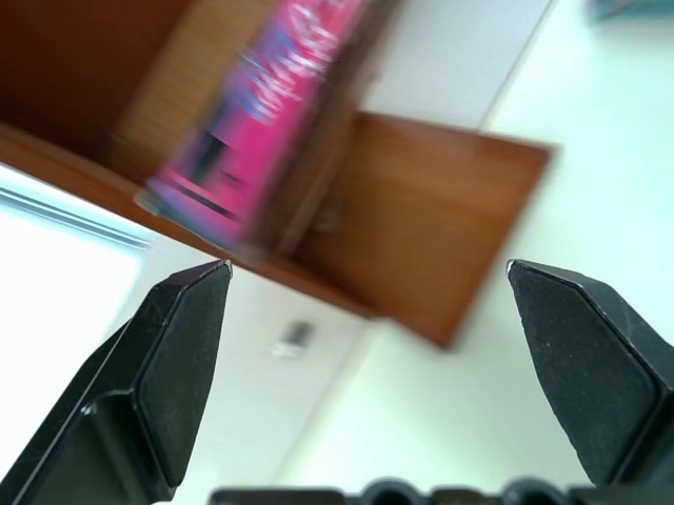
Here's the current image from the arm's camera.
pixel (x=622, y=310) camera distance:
7.2 centimeters
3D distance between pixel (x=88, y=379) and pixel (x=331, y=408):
31.8 centimeters
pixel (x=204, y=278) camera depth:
8.7 centimeters
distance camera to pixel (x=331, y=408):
35.7 centimeters
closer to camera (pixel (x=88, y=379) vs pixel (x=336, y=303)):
pixel (x=88, y=379)
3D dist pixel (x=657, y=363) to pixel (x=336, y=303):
26.6 centimeters
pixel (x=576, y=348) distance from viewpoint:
7.7 centimeters
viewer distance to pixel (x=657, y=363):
6.1 centimeters
